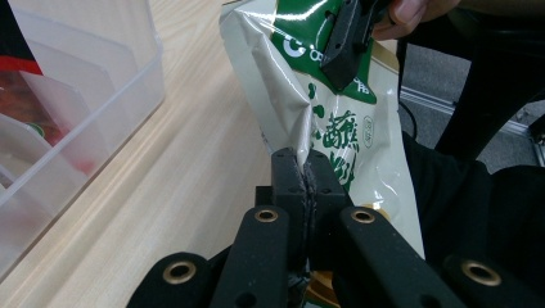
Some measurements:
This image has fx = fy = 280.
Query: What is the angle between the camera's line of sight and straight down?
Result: About 37°.
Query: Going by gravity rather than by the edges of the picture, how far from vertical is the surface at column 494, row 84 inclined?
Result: About 9°.
